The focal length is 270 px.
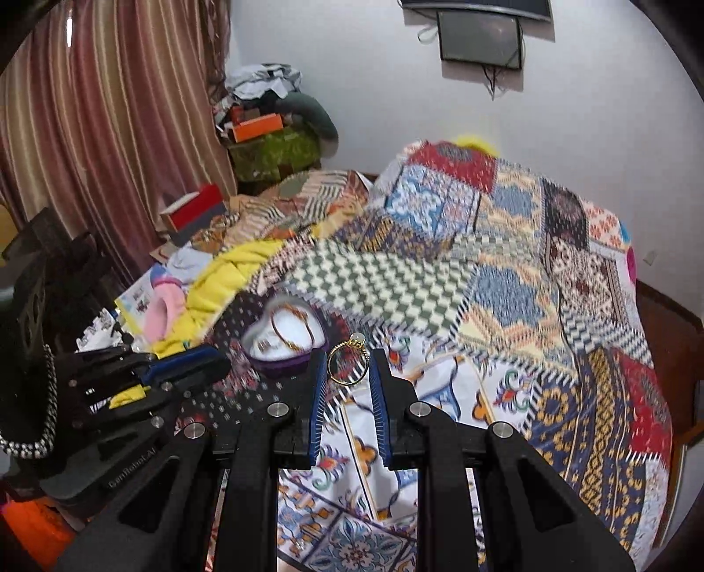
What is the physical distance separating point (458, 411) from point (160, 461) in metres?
0.262

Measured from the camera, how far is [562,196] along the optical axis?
0.527 m

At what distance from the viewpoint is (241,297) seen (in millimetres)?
405

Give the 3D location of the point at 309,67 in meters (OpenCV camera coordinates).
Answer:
(-0.213, -1.404, 1.272)

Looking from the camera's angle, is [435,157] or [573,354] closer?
[573,354]

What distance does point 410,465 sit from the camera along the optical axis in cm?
6.5

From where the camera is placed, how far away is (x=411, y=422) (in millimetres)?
73

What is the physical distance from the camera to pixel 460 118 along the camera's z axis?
1098 millimetres

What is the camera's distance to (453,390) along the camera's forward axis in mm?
248

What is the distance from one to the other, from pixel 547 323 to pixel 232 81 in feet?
6.278

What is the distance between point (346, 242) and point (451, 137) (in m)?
1.132

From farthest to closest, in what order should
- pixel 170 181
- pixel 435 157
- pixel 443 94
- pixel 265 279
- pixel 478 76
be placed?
pixel 170 181
pixel 443 94
pixel 478 76
pixel 435 157
pixel 265 279

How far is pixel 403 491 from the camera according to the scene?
19.1 centimetres

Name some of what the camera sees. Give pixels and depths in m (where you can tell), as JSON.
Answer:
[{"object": "bed", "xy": [505, 308], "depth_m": 0.318}, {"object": "pale stone", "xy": [357, 337]}]

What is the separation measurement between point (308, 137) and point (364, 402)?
1.678 metres

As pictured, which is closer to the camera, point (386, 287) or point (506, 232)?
point (386, 287)

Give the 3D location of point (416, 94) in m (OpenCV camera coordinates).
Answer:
(0.390, -1.038, 1.126)

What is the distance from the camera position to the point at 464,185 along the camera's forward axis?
60.2 cm
